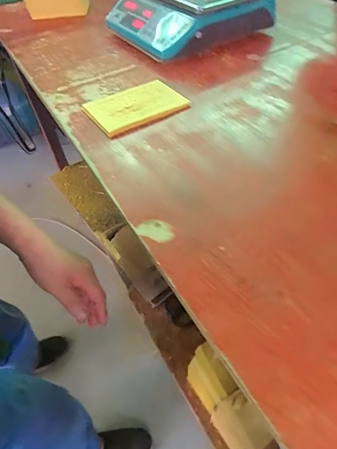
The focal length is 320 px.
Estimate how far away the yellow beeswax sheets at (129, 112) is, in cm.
58.2
